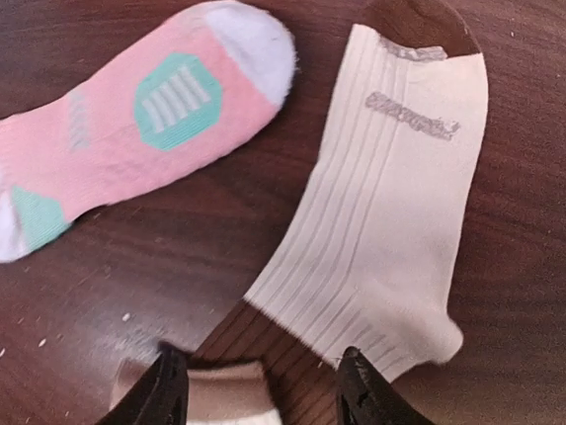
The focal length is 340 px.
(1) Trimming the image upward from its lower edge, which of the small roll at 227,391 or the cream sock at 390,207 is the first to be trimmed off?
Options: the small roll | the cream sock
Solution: the small roll
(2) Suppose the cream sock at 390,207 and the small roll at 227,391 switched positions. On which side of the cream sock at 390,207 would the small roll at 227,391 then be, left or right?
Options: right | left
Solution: right
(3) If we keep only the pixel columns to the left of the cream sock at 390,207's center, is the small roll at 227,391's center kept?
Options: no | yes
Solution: yes
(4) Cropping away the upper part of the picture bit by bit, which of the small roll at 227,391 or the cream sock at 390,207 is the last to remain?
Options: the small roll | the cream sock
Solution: the small roll
